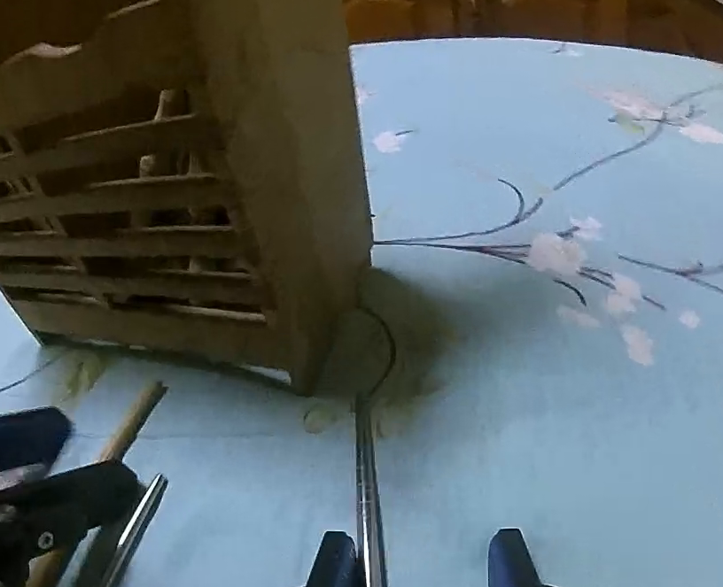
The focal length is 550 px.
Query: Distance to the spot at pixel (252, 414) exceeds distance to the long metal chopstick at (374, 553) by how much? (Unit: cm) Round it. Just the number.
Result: 4
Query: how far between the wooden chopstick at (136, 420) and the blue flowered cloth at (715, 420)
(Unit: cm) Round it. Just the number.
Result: 17
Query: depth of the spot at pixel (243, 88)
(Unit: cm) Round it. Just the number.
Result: 10
